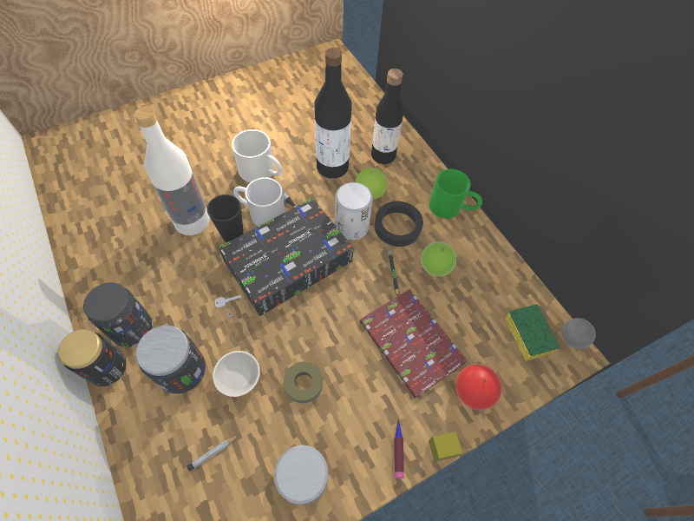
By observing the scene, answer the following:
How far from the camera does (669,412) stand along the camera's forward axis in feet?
5.456

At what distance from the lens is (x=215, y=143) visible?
1.118 metres

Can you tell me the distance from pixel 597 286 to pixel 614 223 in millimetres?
174

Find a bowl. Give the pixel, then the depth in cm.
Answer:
(236, 373), 83.5 cm

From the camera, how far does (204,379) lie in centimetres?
83.2

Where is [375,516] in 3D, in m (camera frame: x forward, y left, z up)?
(1.469, -0.090, -0.813)

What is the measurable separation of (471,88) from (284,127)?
1.560 ft

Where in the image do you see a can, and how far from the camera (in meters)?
(301,474), 0.727 meters

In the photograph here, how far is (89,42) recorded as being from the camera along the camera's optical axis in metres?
1.022

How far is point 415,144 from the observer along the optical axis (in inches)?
44.80

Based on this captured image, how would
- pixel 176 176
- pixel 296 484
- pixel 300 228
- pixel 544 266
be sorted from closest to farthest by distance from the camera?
pixel 296 484
pixel 176 176
pixel 300 228
pixel 544 266

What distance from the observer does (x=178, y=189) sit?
85.9 cm

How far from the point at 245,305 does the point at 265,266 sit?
0.089 m

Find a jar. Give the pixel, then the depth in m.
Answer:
[92,358], 0.731 m

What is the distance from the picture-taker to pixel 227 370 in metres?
0.835

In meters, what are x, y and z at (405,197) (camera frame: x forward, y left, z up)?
(1.054, -0.134, 0.144)

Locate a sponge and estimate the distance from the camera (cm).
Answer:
(532, 332), 86.3 cm

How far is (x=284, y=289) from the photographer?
0.871m

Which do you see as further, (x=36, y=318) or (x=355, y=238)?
(x=355, y=238)

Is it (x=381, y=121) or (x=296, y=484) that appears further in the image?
(x=381, y=121)

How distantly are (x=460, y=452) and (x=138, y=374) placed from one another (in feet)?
1.888
